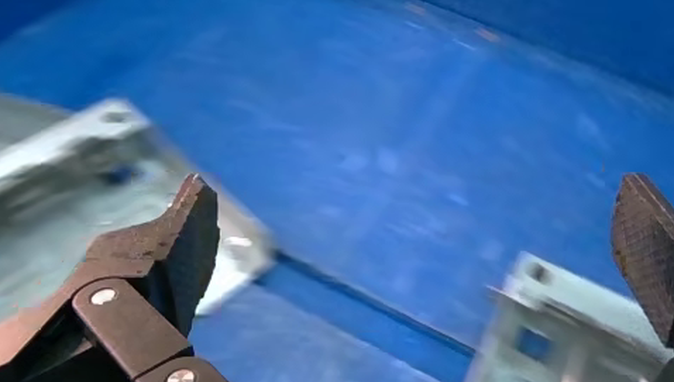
How far apart, point to point, are pixel [176, 75] and pixel [467, 269], in centimetres? Answer in JSON.
Answer: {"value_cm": 20.8}
Report the depth value at the blue floor located at [447, 107]. (Unit: centimetres) Answer in JSON.
Answer: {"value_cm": 37.1}
